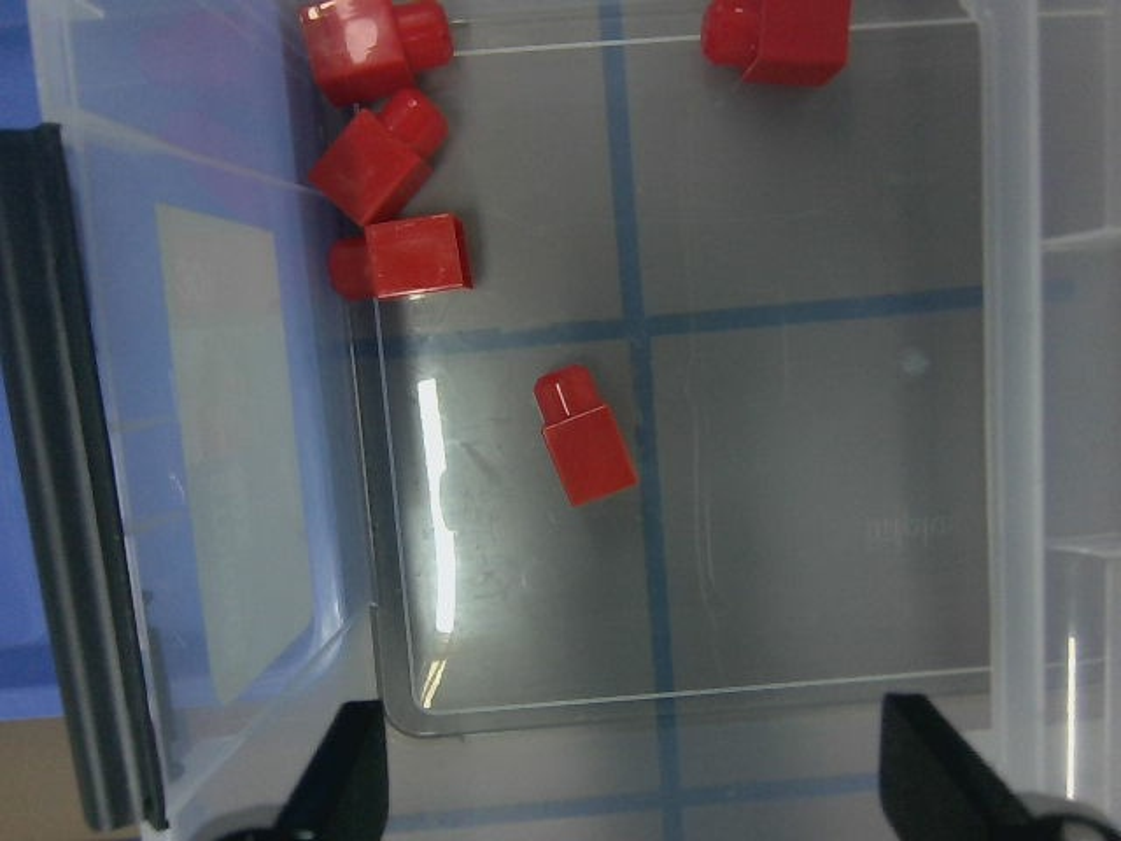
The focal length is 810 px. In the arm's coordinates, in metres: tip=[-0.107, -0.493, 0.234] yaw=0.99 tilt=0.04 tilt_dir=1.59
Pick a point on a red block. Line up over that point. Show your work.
Red block: pixel (585, 442)
Spot straight below the gripper: (580, 499)
Error right in the picture ≈ 0.002 m
Error up in the picture ≈ 0.032 m
Picture right, in the arm's axes = (cos(yaw), sin(yaw)) = (cos(0.99), sin(0.99)) = (0.549, 0.836)
Picture up, in the arm's axes = (-sin(yaw), cos(yaw)) = (-0.836, 0.549)
Move = error right · picture right + error up · picture up = 0.002 · (0.549, 0.836) + 0.032 · (-0.836, 0.549) = (-0.026, 0.019) m
Goal = tip + move = (-0.107, -0.493) + (-0.026, 0.019) = (-0.133, -0.474) m
Length of the move = √((-0.026)² + 0.019²) = 0.032 m
Lined up before moving (within 0.02 m)? 0.032 ≥ 0.02, so no
